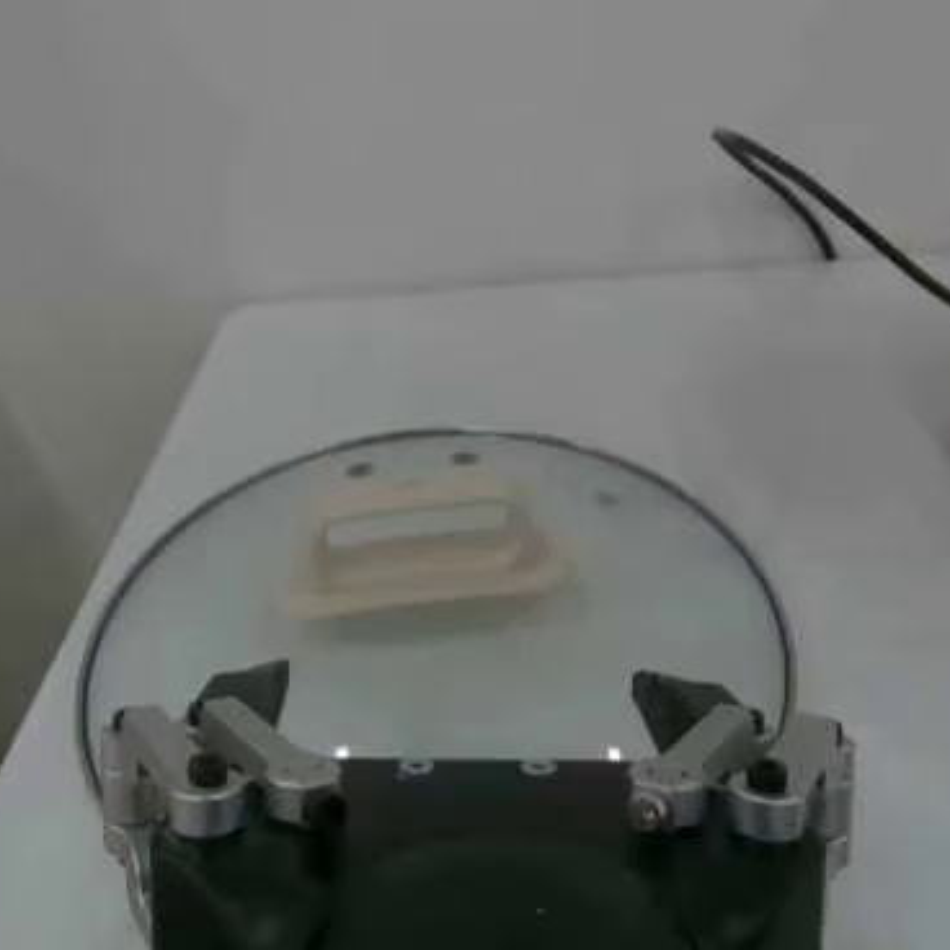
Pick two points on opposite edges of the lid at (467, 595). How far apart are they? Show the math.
Physical span ~ 27.9 cm
Endpoints: (122, 595), (773, 595)
Span in pixels = 773 - 122 = 651 px
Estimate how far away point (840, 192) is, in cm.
60.6
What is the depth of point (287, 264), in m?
0.64
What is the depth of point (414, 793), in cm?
15.4
